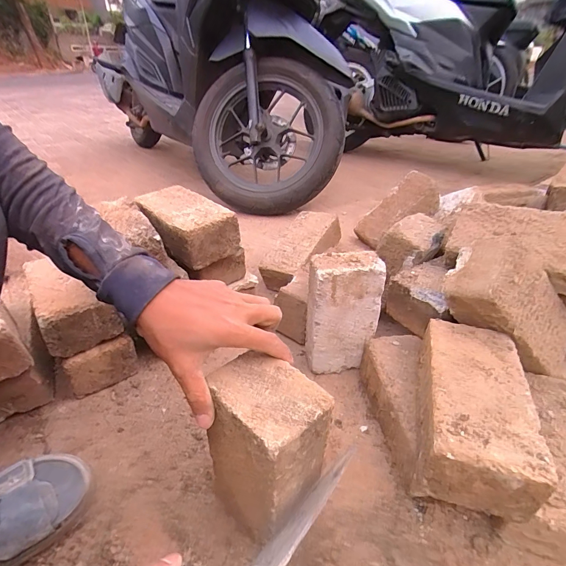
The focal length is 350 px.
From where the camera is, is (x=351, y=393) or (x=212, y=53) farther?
(x=212, y=53)

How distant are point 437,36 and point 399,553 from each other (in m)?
1.688

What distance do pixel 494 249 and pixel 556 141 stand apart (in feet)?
4.330

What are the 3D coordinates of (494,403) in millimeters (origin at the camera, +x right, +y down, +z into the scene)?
(221, 126, 368)

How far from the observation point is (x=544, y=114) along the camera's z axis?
127.9cm

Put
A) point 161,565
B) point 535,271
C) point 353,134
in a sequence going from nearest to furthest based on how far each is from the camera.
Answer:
point 161,565 → point 535,271 → point 353,134

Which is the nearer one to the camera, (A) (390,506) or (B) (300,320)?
(A) (390,506)

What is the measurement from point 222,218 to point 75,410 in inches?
15.20

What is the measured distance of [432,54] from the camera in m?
1.441

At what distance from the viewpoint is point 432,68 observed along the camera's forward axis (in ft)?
4.773

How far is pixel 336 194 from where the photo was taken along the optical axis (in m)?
1.459

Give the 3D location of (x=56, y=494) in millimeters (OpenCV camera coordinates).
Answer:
(-268, 250, 416)

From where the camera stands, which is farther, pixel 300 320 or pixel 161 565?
pixel 300 320

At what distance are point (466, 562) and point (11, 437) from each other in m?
0.615

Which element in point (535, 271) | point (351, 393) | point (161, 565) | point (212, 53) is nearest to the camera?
point (161, 565)

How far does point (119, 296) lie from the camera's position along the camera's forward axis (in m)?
0.295

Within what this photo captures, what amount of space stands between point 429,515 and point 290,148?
113.1 centimetres

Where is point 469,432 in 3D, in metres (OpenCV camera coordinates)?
(0.179, 0.144, 0.338)

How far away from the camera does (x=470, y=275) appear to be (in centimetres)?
45.9

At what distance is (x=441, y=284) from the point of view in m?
0.485

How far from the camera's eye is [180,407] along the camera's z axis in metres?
0.556

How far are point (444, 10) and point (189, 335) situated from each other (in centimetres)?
160.9

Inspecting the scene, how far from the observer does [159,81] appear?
156.1 cm
